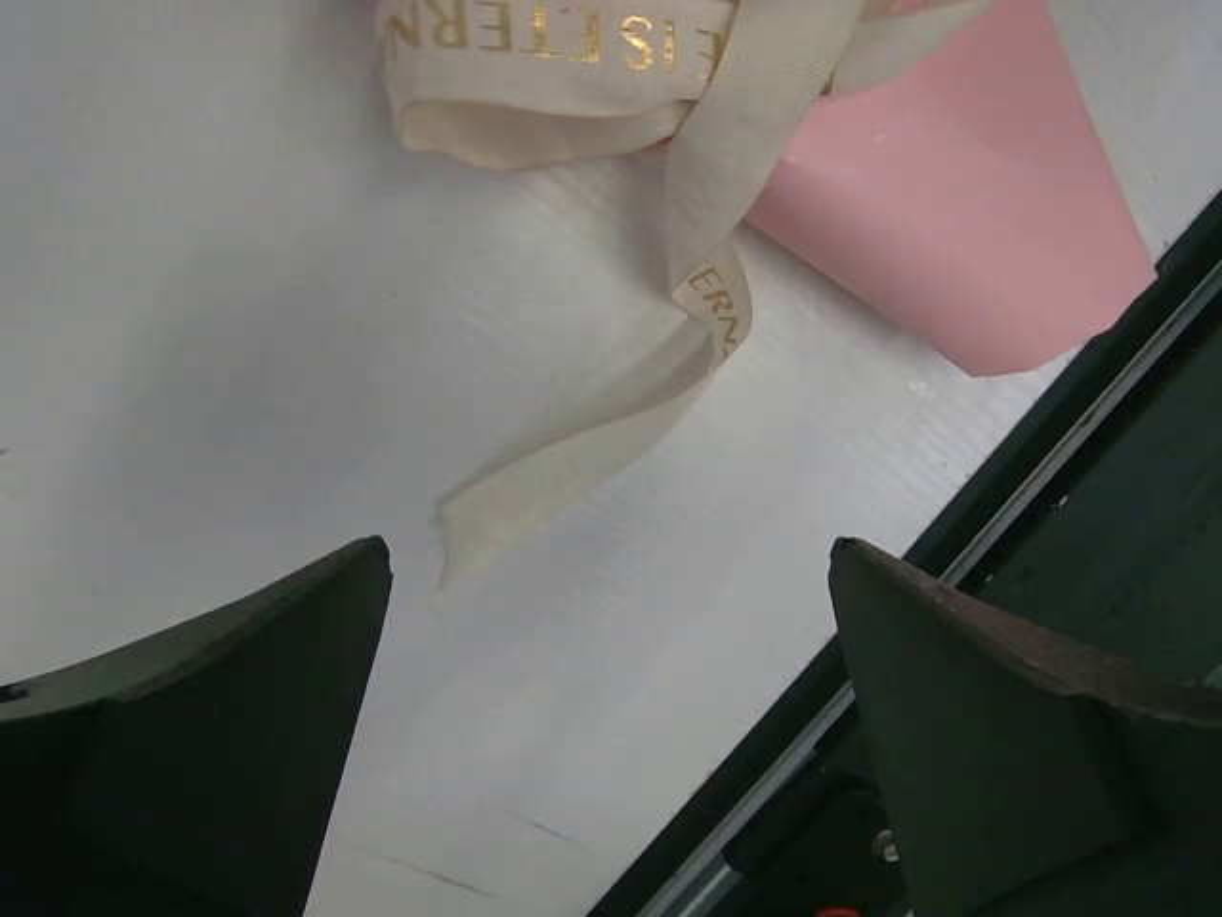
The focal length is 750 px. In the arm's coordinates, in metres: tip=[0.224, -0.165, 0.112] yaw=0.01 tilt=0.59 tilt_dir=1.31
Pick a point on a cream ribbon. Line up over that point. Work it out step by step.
Cream ribbon: at (499, 85)
Spot straight below the gripper: (560, 431)
Offset right in the picture: about -0.016 m
Offset up in the picture: about 0.089 m
Picture right, in the arm's axes = (cos(yaw), sin(yaw)) = (cos(0.01), sin(0.01)) = (1.000, 0.010)
Picture up, in the arm's axes = (-sin(yaw), cos(yaw)) = (-0.010, 1.000)
Move = offset right * picture right + offset up * picture up = -0.016 * (1.000, 0.010) + 0.089 * (-0.010, 1.000) = (-0.017, 0.089) m
Target = tip + move = (0.224, -0.165) + (-0.017, 0.089) = (0.207, -0.076) m
Length of the move = sqrt((-0.017)^2 + 0.089^2) = 0.091 m
Lined up already (within 0.02 m)? 0.091 >= 0.02, so no
